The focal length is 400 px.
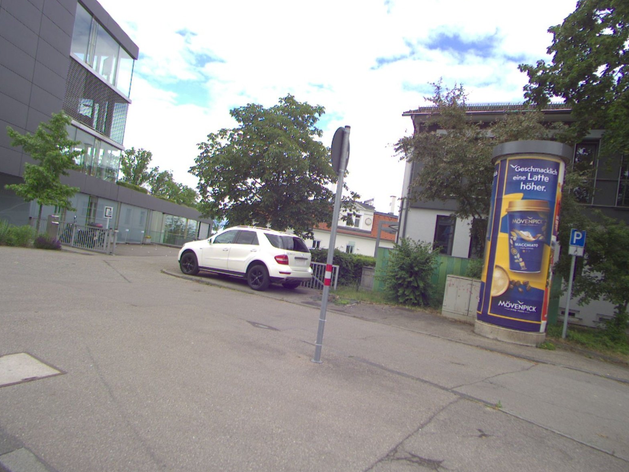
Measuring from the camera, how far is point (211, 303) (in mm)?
8477

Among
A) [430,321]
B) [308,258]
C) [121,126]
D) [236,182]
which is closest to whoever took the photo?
[430,321]

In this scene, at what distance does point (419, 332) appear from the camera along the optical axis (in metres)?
8.54

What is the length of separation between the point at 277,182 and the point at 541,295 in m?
10.1

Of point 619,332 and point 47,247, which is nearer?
point 619,332

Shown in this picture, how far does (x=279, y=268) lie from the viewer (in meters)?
11.4

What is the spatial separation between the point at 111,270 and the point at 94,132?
15.5 metres

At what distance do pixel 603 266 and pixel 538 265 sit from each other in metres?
3.99

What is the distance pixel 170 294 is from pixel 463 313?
780 cm

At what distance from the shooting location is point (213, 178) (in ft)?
51.4

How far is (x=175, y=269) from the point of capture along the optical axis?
15.3 metres

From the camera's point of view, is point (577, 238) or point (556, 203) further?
point (577, 238)

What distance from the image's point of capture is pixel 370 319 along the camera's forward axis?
9.59 m

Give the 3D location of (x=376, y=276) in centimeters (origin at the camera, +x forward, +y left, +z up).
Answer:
(1526, -240, -150)

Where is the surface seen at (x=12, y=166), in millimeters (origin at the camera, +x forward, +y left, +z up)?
(18415, 13671, 3011)

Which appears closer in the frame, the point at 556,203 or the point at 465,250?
the point at 556,203

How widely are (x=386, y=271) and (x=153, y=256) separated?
1429 cm

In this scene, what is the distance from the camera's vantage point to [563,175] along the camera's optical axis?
8415mm

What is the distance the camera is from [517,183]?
846 centimetres

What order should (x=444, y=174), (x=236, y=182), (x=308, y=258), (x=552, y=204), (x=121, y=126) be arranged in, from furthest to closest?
(x=121, y=126), (x=236, y=182), (x=308, y=258), (x=444, y=174), (x=552, y=204)

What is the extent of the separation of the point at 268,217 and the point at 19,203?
12695 millimetres

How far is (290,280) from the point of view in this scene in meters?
11.5

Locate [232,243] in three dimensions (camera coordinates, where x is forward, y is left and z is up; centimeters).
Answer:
(1226, 251, -23)
